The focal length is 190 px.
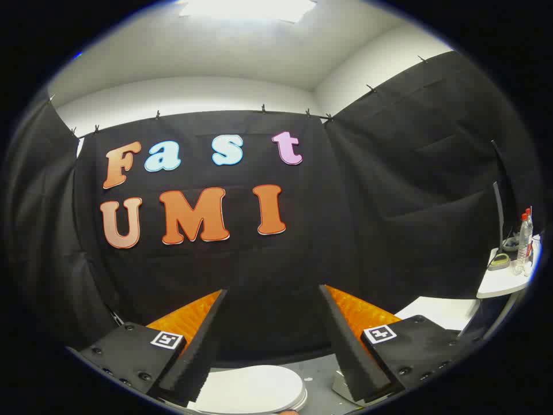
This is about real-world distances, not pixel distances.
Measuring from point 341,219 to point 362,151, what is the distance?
2.140 feet

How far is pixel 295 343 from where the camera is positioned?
94.4 cm

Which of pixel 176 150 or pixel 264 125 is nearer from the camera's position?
pixel 176 150

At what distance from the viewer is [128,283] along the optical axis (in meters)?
0.78

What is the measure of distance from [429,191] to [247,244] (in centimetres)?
116.5

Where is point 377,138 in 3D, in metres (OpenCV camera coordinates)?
(0.777, -0.614, 1.214)

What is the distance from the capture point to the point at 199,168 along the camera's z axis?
3.596 ft

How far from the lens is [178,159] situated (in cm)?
107.9

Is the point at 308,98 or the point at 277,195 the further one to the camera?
the point at 308,98

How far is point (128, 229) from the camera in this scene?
85.5 centimetres

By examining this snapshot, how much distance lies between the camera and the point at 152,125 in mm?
1127

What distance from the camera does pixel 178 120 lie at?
1.20 m

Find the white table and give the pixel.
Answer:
(497,283)

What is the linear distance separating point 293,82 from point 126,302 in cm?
389.9

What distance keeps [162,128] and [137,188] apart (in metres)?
0.60

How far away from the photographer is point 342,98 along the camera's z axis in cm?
216.8

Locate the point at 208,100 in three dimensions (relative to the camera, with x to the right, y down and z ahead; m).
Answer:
(-0.874, -1.625, 1.969)

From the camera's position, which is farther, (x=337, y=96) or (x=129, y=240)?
(x=337, y=96)
